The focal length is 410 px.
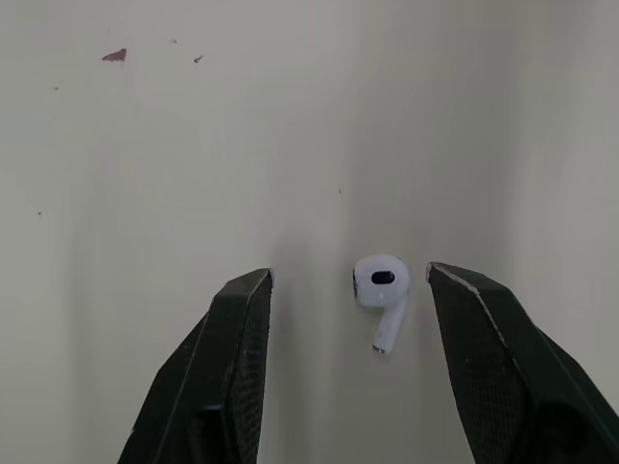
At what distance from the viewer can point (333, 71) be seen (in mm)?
113

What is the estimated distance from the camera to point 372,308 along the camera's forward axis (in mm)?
112

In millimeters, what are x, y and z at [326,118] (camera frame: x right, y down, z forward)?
(5, -32, 114)

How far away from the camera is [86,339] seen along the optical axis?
12.1cm

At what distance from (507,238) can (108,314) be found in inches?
4.63

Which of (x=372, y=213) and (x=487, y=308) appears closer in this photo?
(x=487, y=308)

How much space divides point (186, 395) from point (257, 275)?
3.5cm

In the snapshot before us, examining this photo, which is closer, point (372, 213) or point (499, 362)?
point (499, 362)

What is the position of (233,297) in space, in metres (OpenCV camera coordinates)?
(-0.015, 0.013, 0.078)

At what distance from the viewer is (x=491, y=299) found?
72mm

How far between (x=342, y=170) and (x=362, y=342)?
0.048 metres

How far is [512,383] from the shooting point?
0.062 m

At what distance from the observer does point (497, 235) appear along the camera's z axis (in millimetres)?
111

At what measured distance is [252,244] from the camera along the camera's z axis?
0.115m

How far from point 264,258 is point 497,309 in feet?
0.211

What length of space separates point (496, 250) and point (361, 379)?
0.052 metres

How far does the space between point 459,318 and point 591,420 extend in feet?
0.092

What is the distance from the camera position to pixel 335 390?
112mm

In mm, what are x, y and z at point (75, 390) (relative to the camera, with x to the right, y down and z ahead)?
(-71, 48, 122)

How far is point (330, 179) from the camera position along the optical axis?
0.372ft
